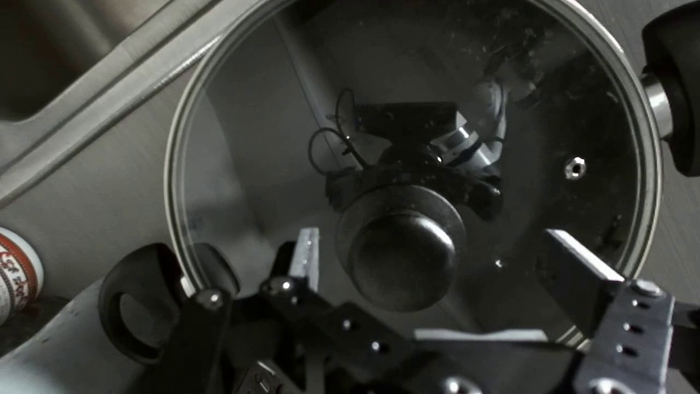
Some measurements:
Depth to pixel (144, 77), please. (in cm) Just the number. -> 31.2
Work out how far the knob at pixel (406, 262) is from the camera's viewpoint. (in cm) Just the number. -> 16.5
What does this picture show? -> A robot gripper is positioned over a pot with a round glass lid, seen from above on a metal surface.
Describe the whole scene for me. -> A pot covered by a clear glass lid with a metal rim sits on a grey metal surface, with dark handles on either side. The dark jaws of a gripper reach in from the bottom, and the gripper is reflected in the glass. Part of a basin is visible at the upper left, and a container with a red and white label is at the left edge.
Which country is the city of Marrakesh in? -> Morocco
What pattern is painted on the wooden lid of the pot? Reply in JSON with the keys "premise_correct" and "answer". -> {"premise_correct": false, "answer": "The lid is not wooden; it is clear glass with a metal rim, and no painted pattern is visible on it."}
